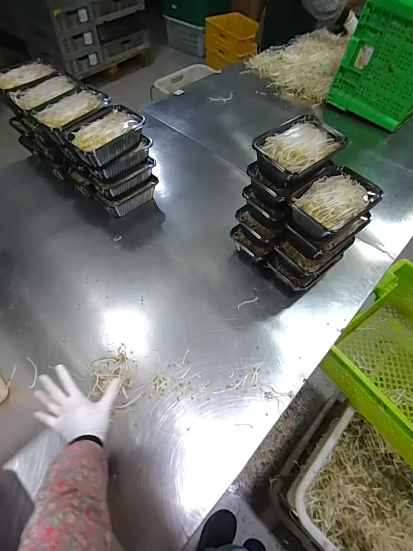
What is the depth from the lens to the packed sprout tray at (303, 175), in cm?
61.8
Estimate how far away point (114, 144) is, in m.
0.71
